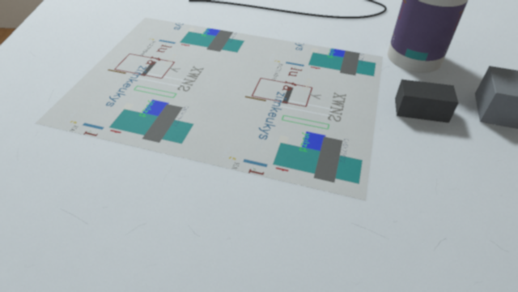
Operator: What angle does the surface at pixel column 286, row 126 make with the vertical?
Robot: ~90°.
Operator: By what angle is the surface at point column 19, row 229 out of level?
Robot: ~0°.
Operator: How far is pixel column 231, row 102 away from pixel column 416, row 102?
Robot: ~17.1 cm.
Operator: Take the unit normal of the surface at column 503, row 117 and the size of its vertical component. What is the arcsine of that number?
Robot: ~0°.
